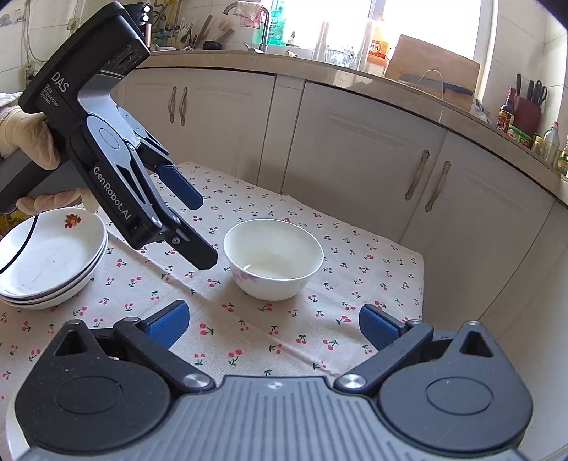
Q: Say the depth of pixel (127, 340). Measure in millimetres. Just the number.
A: 72
Q: How far off is pixel (268, 290) from whoever took this picture in millimetres? Just the number.
A: 262
Q: Kindly provide the distance between pixel (268, 290) and pixel (127, 340). Measure in millimetres. Just the number.
A: 195
